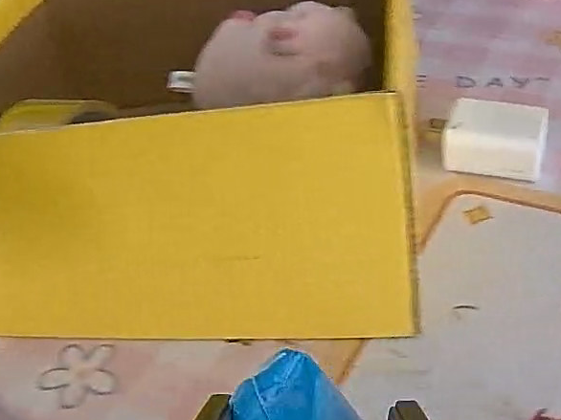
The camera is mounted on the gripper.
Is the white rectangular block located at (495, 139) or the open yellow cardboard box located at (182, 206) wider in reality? the open yellow cardboard box
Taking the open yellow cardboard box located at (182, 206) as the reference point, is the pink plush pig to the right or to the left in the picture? right
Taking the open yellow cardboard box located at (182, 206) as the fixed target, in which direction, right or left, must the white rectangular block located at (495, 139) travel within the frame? left
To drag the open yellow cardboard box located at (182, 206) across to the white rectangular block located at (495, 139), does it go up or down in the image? up
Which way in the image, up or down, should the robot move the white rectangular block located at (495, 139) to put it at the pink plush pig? up
